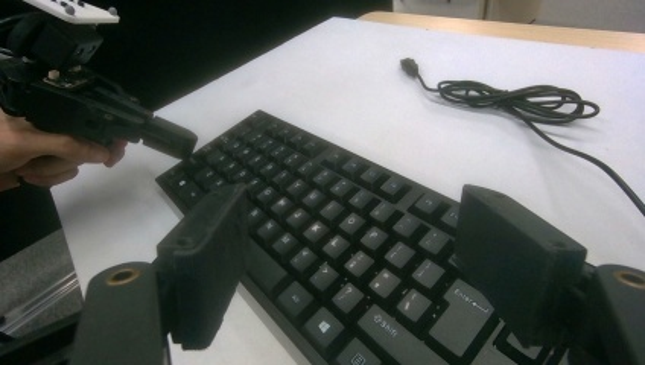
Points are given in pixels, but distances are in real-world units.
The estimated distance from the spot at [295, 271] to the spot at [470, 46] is 35.7 centimeters.
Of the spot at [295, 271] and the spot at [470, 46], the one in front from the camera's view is the spot at [295, 271].
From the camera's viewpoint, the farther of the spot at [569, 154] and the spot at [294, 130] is the spot at [294, 130].
